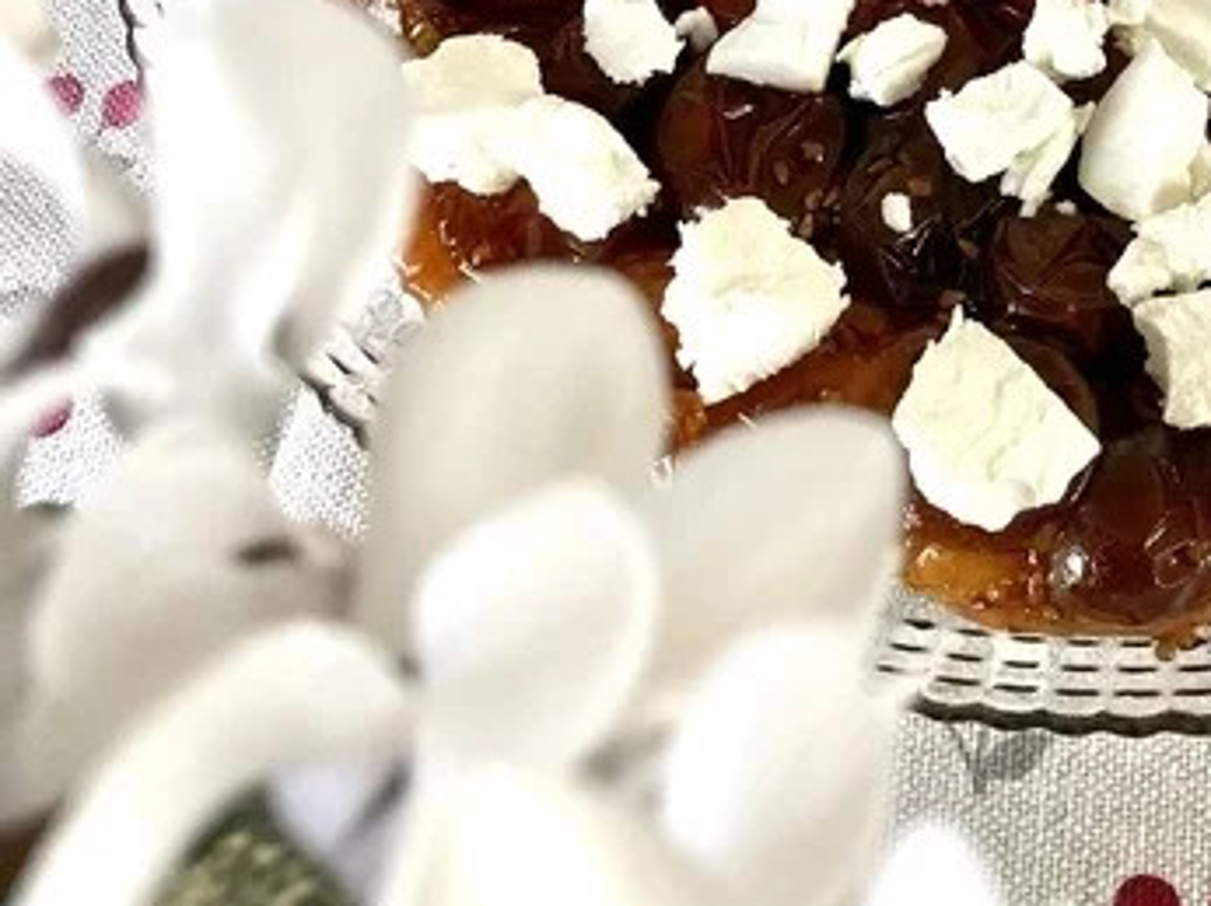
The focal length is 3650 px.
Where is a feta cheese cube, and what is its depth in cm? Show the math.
Location: (988, 432)
Endpoints: (925, 351), (1044, 505)
Span in pixels = √((1044 − 925)² + (505 − 351)²) = 195 px
Actual span ≈ 2.3 cm
Depth = focal length × actual span / span in pixels = 3650 × 2.3 / 195 = 43.1 cm
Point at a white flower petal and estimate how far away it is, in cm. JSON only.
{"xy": [260, 197], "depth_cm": 28.0}
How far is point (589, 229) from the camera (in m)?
0.462
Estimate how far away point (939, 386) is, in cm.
44.3
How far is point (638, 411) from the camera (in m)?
0.290
